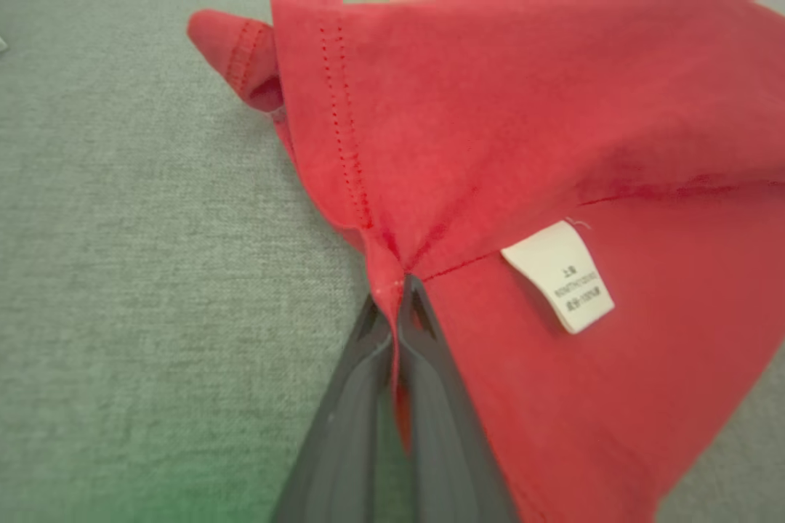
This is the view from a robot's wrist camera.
From the gripper camera's point of view, where exactly is the white care label? Please answer with x, y, z in cm using the axes x right, y down, z forward.
(5.1, -0.7, 11.5)
